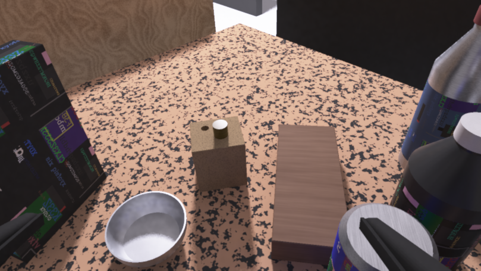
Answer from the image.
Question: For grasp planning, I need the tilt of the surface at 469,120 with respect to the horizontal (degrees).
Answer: 0°

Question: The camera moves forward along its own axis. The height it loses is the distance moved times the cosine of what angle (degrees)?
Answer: 49°

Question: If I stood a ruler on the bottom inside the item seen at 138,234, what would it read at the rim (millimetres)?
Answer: 24 millimeters

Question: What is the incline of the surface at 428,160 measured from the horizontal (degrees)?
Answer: 55°

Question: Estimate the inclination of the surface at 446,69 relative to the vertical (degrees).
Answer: 27°

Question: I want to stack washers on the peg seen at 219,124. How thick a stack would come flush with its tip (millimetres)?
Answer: 15 millimeters

